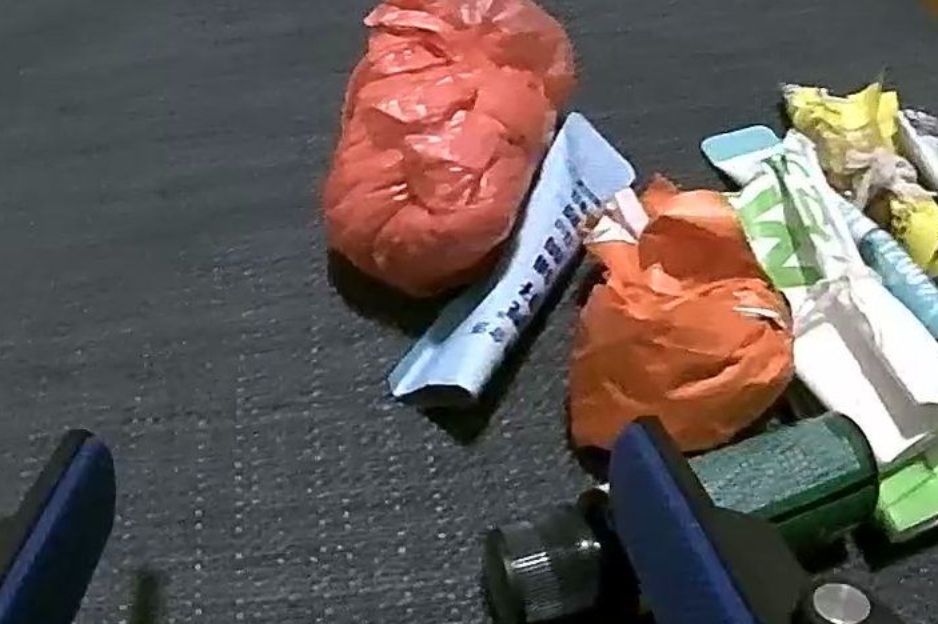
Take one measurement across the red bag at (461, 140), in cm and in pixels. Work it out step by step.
Physical size ~ 4.1 cm
Edge pixels: (348, 92), (534, 172)
Apparent size = sqrt((534 - 348)**2 + (172 - 92)**2) = 202 px
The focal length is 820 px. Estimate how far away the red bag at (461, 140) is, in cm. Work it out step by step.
Distance = focal length * physical size / apparent size = 820 * 4.1 / 202 = 16.6 cm
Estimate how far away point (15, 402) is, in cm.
15.1
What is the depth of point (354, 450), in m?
0.143
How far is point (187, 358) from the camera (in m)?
0.159
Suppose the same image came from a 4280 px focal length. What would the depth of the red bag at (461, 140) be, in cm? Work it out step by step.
Distance = focal length * physical size / apparent size = 4280 * 4.1 / 202 = 86.9 cm
